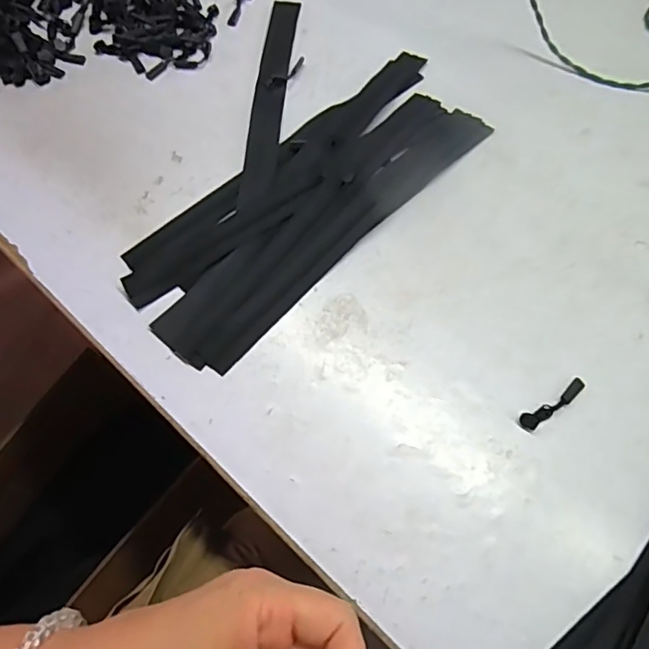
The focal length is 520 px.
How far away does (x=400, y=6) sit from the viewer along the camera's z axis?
0.593 metres

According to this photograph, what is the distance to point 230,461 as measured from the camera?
0.386m

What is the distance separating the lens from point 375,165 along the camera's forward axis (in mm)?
482

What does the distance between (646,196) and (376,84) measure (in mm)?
278

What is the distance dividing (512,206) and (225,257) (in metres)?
0.266

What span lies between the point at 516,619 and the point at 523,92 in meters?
0.477

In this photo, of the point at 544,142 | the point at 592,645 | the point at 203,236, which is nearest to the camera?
the point at 592,645

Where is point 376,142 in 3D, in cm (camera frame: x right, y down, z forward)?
(4.9, -17.3, 49.4)

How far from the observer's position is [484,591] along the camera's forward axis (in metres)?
0.358

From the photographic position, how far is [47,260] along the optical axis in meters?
0.453

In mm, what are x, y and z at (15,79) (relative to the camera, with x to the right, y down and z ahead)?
(-313, -248, 526)

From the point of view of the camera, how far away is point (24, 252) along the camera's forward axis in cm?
45.6

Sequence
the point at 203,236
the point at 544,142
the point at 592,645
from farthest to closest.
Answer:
the point at 544,142
the point at 203,236
the point at 592,645

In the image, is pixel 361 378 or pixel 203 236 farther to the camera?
pixel 203 236

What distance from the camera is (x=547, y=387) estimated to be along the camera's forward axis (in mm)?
407

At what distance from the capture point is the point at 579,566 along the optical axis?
0.360 metres

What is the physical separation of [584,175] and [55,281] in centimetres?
48.9

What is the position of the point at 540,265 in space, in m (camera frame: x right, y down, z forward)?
(0.189, -0.052, 0.458)

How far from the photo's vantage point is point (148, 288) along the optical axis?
43.8 cm

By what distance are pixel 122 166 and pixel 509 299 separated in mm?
376

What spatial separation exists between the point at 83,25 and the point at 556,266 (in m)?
0.548

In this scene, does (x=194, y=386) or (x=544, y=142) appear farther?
(x=544, y=142)
